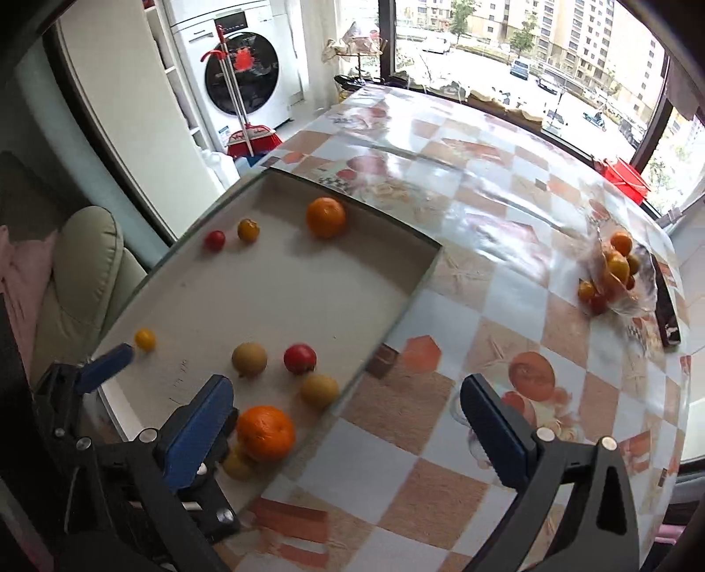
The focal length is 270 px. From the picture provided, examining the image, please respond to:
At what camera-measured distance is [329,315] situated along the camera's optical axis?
0.713ft

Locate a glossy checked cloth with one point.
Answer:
(484, 211)

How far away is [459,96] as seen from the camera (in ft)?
3.76

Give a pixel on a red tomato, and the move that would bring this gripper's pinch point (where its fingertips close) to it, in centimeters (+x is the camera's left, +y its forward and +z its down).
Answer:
[299, 357], offset (3.3, 5.6, 0.3)

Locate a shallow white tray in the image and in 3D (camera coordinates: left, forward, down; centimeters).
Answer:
(264,286), at (7.2, 23.3, -1.3)

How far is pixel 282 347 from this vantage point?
207mm

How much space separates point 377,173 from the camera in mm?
300

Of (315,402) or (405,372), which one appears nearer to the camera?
(315,402)

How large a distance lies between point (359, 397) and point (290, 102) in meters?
1.80

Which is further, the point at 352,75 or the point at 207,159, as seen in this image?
the point at 352,75

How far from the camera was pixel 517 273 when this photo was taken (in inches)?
8.93

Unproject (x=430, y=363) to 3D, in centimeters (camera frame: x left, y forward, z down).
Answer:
(-6.5, 19.6, 4.8)

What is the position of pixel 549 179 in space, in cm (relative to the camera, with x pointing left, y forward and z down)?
(-31.4, 29.8, -18.7)

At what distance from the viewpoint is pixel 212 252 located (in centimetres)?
25.5

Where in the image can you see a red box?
(625, 177)

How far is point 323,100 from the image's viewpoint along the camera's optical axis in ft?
4.66

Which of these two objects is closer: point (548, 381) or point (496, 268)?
point (548, 381)

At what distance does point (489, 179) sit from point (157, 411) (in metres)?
0.45

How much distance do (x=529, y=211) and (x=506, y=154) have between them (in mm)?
132

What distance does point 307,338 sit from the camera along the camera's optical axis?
20.9cm

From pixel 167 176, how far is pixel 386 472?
0.99m
